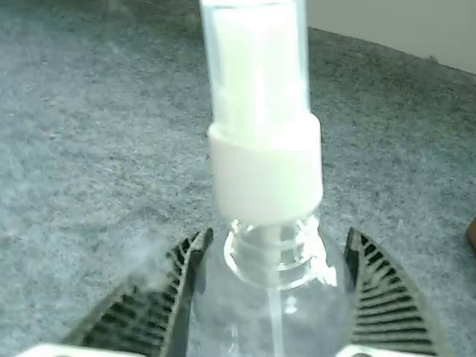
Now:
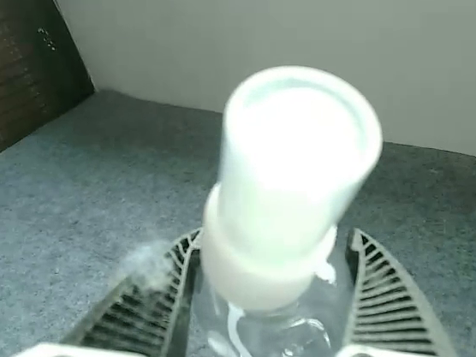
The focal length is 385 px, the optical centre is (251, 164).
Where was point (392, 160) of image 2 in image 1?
[316, 43]
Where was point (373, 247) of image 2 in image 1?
on the gripper
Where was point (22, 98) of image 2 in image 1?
out of view
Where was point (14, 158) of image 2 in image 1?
out of view
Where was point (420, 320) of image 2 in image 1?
on the gripper
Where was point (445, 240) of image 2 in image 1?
[363, 115]
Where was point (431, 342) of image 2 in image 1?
on the gripper
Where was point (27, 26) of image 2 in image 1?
out of view
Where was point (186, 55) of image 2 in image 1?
out of view
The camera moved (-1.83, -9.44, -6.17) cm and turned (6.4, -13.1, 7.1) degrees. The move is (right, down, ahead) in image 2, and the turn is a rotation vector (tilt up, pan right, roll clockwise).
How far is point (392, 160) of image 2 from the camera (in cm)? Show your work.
Match in image 1: (316, 43)
Lens distortion: small
Without the rotation = (316, 43) rotated by (-6.4, 13.1, -7.1) degrees = (394, 70)
Parallax in y = 70 - 160 = -90 px
Pixels from centre = 70 - 164 = -94 px
Depth = (focal length * move down - pixels from centre * move ahead) / parallax = (385 * (-9.44) - (-94) * (-6.17)) / (-90) = (-3634.4 - 579.98) / (-90) = -4214.38 / (-90) = 46.8 cm
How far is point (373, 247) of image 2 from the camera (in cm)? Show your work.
Match in image 1: it moves with the camera, so can't triangulate
Depth by eye ~ 11.4 cm
